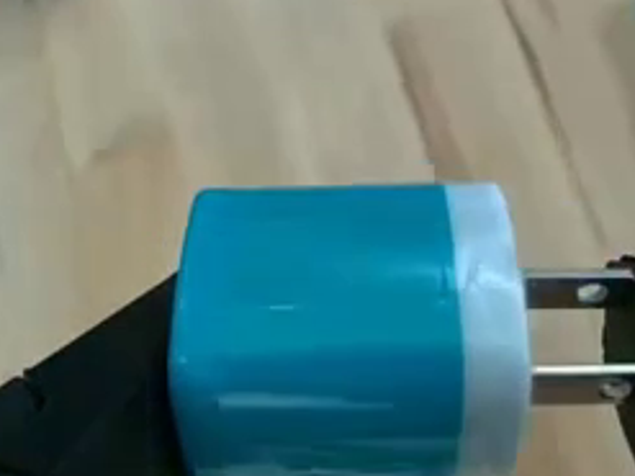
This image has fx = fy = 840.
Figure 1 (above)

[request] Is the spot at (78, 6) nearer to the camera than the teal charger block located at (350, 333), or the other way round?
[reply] The teal charger block located at (350, 333) sits closer.
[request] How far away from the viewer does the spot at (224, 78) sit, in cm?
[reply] Depth: 31.8 cm.
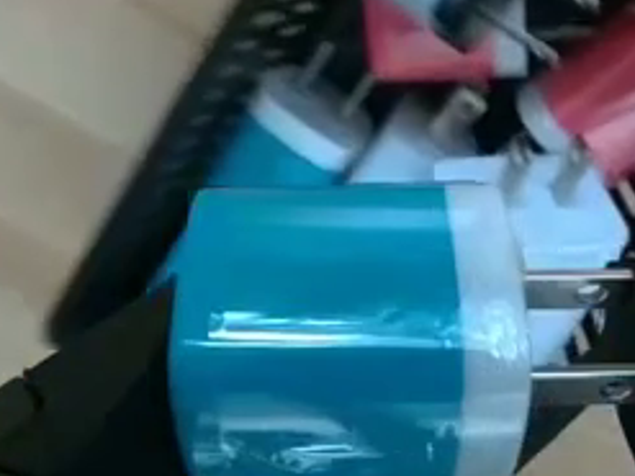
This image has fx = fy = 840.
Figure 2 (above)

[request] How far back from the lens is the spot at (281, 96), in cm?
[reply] Around 19.6 cm.
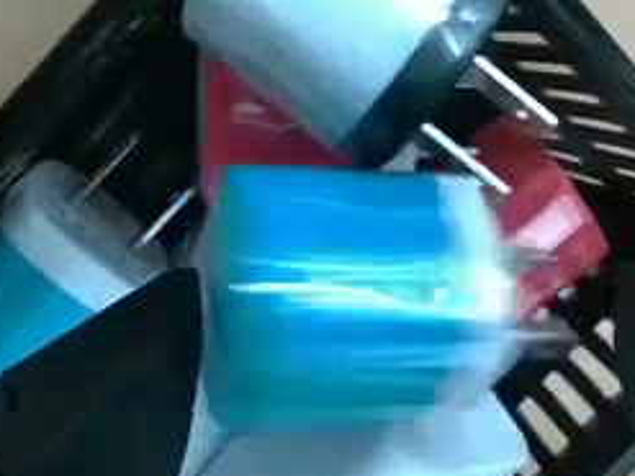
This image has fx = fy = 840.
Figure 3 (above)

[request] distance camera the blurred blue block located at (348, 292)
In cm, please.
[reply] I'd estimate 10.4 cm.
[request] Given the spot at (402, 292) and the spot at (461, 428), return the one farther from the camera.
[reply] The spot at (461, 428) is deeper.
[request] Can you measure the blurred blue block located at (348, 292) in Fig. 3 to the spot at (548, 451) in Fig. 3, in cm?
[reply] I'd say 6.5 cm.
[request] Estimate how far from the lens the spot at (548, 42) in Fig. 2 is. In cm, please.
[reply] The spot at (548, 42) in Fig. 2 sits about 18.3 cm away.
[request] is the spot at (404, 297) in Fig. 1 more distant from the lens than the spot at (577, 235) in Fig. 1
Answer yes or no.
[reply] No
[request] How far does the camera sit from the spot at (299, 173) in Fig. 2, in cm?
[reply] 19.9 cm, roughly.
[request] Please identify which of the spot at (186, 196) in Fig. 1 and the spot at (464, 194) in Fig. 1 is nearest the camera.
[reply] The spot at (464, 194) in Fig. 1 is closer to the camera.
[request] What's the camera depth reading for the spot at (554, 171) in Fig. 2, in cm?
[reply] Maybe 18.2 cm.
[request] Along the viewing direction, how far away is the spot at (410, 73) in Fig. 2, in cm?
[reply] It's 17.7 cm away.
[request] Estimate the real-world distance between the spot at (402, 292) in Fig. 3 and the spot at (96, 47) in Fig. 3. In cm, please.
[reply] Estimated: 4.9 cm.
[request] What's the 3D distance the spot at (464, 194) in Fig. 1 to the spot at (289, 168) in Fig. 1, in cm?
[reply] 21.7 cm
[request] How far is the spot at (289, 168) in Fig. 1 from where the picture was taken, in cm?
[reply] About 30.4 cm from the camera.
